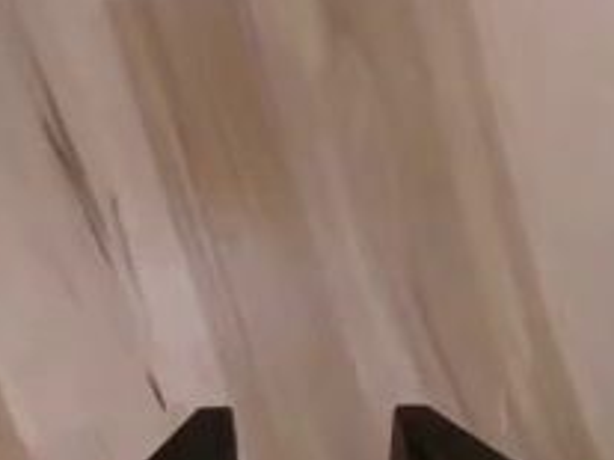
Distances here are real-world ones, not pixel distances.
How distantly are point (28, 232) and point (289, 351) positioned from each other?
71 mm

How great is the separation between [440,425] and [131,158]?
0.147 m

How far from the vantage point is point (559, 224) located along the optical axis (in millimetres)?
245

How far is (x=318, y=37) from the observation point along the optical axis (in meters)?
0.232

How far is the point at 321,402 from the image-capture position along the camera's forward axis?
24.7 centimetres

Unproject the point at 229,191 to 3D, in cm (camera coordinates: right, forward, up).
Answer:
(-1.9, 23.6, 0.9)

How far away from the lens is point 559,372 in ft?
0.828

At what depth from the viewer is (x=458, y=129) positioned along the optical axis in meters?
0.239

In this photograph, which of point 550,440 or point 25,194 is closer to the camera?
point 25,194

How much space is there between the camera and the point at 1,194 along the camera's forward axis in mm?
230

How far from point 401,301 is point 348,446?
41 mm

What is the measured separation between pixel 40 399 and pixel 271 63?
102mm

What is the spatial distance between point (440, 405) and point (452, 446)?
0.523ft

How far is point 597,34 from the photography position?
238 millimetres

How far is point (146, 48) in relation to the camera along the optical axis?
228 millimetres

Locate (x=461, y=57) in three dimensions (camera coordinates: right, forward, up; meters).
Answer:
(0.036, 0.236, 0.041)

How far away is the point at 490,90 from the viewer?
238mm

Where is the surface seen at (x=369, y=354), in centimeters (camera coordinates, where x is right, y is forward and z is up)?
(1.6, 24.6, -3.2)

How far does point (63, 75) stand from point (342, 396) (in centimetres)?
10.6
